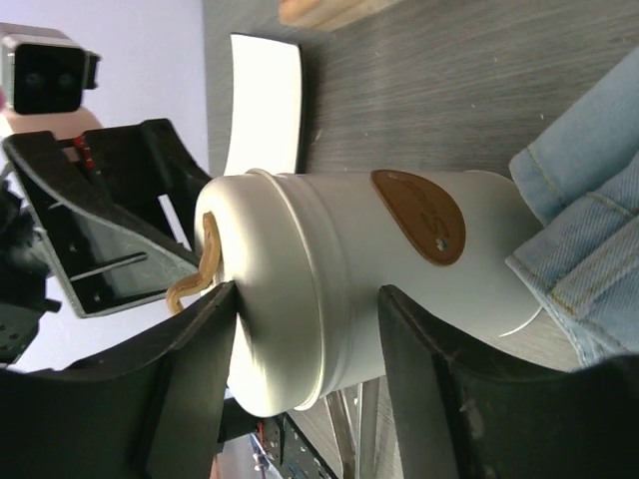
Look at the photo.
**Question:** Poking the denim cloth at (575, 177) so it moves toward the image's vertical centre line: left or right side? Return JSON.
**Answer:** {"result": "right"}

**Question:** Swinging the camera left or right: which one points it more away from the denim cloth at (575, 177)? Return JSON.
**Answer:** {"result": "left"}

